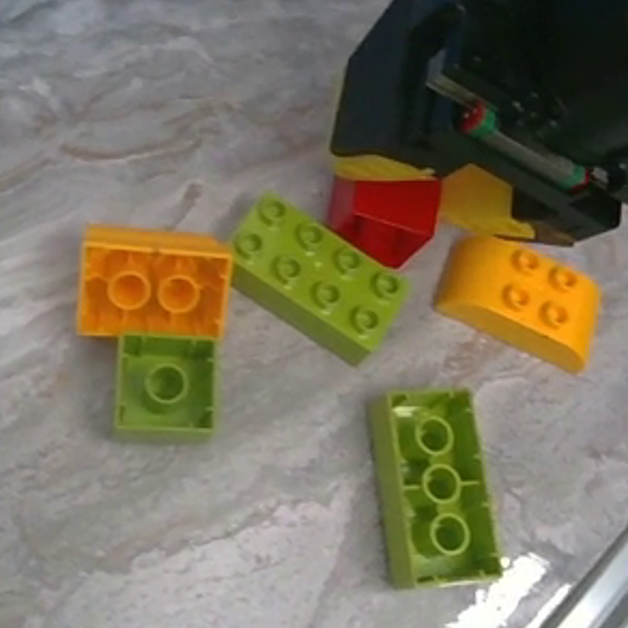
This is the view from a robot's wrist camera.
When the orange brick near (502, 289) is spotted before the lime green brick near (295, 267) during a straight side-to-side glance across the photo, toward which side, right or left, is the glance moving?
left
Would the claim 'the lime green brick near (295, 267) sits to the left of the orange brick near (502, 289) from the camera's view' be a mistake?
no
